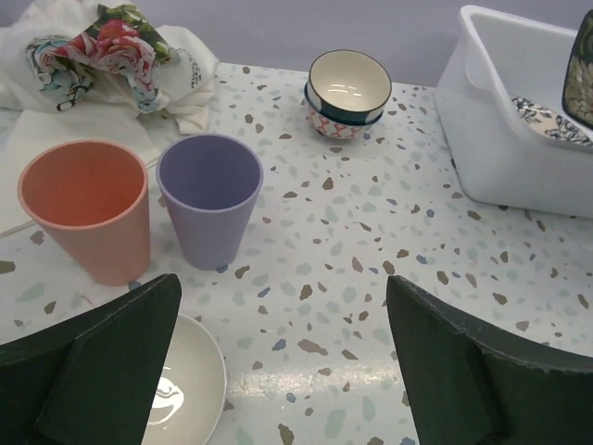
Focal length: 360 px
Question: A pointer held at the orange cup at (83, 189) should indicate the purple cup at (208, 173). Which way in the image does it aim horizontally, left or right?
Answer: right

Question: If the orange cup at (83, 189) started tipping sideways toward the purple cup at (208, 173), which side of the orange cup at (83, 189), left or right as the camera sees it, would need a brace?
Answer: right

